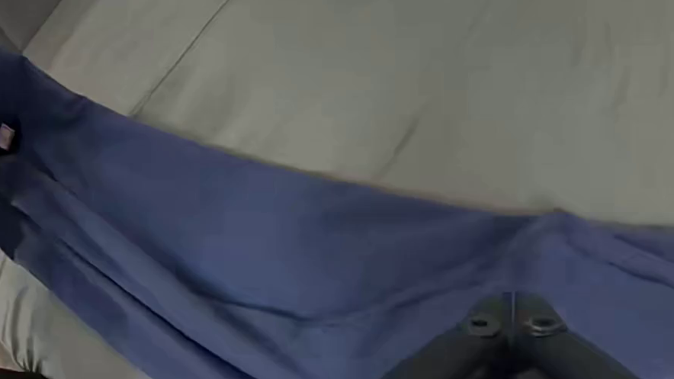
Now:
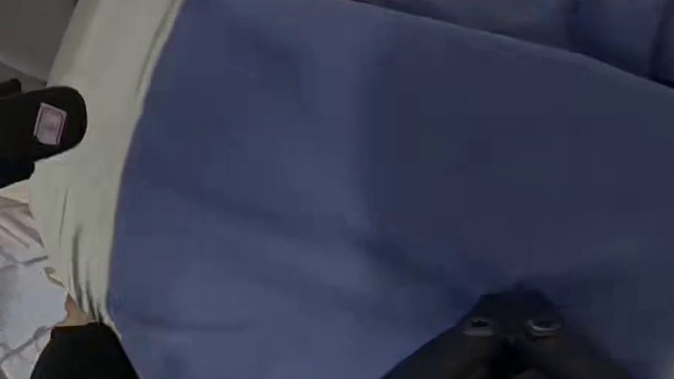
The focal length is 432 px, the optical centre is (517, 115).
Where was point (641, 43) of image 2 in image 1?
[460, 235]
